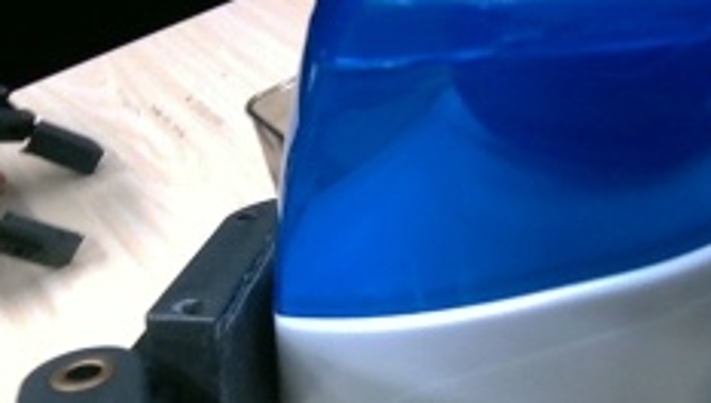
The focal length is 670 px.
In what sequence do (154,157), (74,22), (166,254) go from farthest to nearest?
(74,22), (154,157), (166,254)

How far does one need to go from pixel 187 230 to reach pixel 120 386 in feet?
1.11

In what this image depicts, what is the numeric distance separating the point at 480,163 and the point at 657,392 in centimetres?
3.2

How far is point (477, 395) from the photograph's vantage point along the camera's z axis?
66mm

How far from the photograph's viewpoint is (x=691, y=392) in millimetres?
67

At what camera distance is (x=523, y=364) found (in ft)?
0.21

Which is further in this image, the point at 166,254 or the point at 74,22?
the point at 74,22

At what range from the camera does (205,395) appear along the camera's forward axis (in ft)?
0.23

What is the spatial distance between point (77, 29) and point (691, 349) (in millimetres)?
963

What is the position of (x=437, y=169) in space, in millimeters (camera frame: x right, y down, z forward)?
(7, -3, 58)

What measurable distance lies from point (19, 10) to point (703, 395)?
37.20 inches

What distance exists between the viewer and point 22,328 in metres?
0.36

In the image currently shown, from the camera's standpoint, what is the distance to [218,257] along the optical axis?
82 mm

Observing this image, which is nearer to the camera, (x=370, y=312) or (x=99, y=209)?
(x=370, y=312)

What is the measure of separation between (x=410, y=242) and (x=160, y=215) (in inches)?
14.51

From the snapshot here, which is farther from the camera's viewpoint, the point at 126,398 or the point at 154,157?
the point at 154,157

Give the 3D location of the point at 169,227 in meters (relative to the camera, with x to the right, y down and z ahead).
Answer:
(-0.107, 0.015, 0.400)

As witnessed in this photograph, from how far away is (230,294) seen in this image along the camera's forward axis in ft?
0.24

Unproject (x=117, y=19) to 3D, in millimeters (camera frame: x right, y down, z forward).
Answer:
(-319, -246, 930)

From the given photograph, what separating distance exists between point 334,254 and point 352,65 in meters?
0.02

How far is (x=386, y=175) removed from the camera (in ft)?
0.20

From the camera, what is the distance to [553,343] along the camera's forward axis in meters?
0.06

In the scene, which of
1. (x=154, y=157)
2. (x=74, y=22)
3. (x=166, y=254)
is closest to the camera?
(x=166, y=254)
